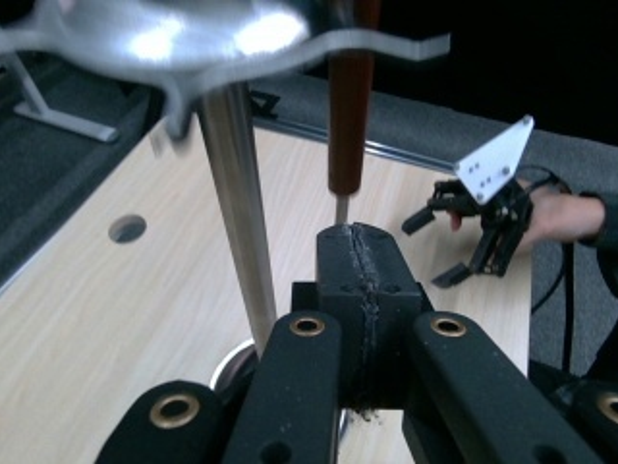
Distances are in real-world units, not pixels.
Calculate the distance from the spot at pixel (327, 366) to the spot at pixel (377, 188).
Approx. 0.560 meters.

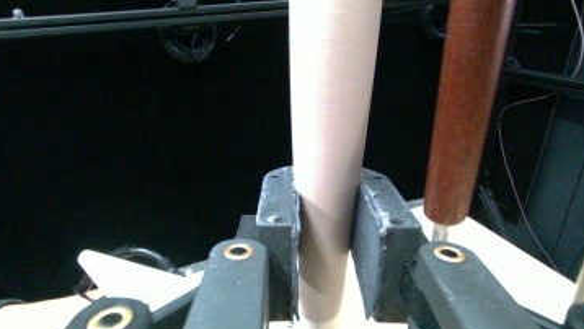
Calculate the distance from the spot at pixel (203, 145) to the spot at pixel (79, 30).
Approx. 0.427 meters.

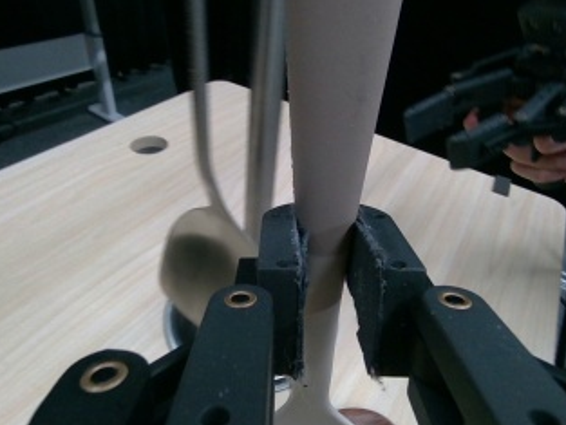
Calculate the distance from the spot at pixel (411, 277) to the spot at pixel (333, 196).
Approx. 0.024 meters.

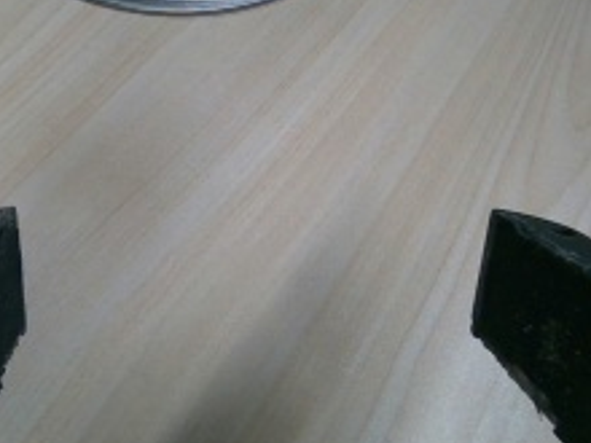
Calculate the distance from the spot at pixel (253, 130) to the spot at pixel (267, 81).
Approx. 0.019 meters.

